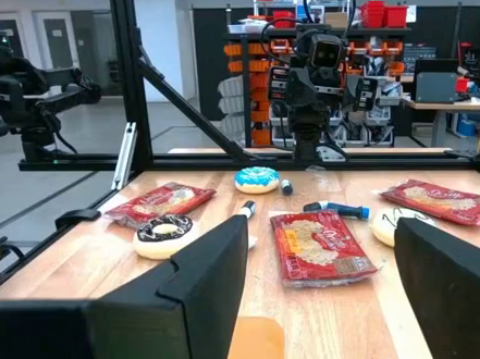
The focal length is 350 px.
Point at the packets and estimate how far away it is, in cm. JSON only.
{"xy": [319, 246], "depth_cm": 43.3}
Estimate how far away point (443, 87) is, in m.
2.165
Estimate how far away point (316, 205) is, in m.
0.550
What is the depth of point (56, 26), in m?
4.695
